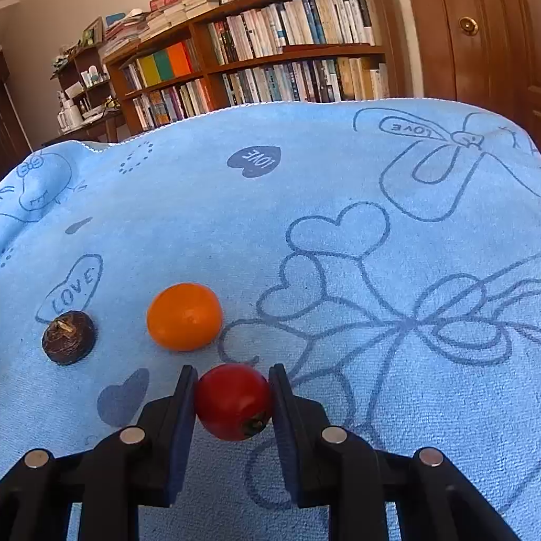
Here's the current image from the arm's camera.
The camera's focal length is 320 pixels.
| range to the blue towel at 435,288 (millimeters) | 160 |
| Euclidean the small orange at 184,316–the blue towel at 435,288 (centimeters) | 14.2 |
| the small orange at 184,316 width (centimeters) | 4.2 |
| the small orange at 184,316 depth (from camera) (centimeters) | 16.4 |
